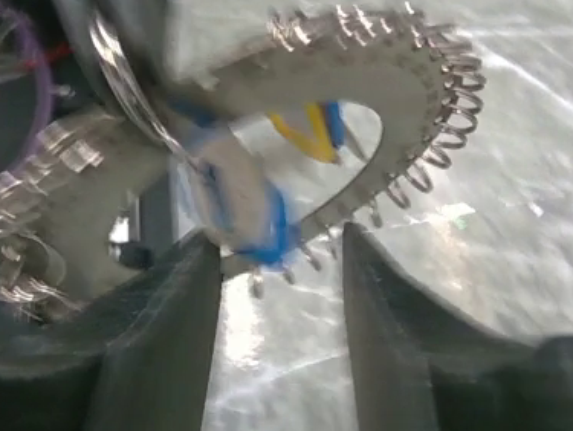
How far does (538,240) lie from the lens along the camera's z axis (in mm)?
401

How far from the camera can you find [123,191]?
0.133 m

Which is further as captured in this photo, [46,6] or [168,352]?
[46,6]

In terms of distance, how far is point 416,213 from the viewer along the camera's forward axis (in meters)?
0.423

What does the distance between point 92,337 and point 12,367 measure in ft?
0.065

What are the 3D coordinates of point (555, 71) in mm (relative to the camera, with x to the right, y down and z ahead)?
(202, -108, 438)

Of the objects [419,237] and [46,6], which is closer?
[419,237]

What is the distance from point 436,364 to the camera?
2.62 inches

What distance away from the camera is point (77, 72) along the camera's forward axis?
1.671 feet

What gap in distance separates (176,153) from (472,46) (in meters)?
0.394

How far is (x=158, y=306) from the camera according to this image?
94 millimetres

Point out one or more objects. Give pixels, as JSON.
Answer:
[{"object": "blue tag", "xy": [246, 207]}]

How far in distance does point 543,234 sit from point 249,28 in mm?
286

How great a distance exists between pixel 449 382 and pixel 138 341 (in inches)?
1.91

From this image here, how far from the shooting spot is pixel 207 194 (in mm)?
135

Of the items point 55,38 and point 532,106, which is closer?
point 532,106

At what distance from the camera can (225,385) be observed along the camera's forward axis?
0.410 metres

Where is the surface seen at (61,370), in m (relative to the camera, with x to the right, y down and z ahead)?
(-0.022, 0.015, 0.062)
